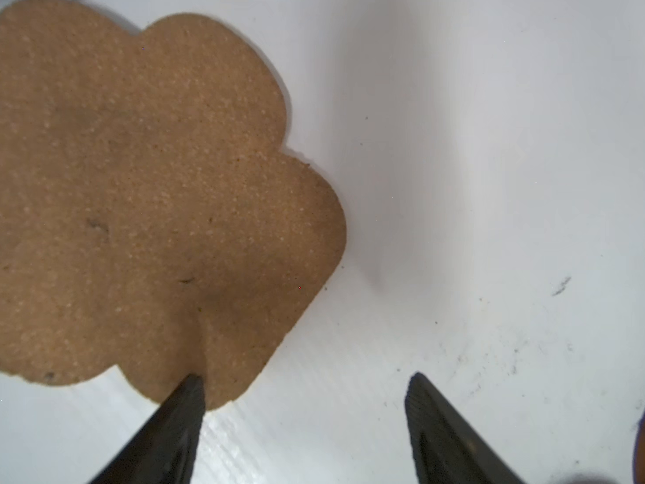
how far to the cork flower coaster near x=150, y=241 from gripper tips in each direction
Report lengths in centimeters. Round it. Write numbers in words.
five centimetres left, four centimetres up, two centimetres forward
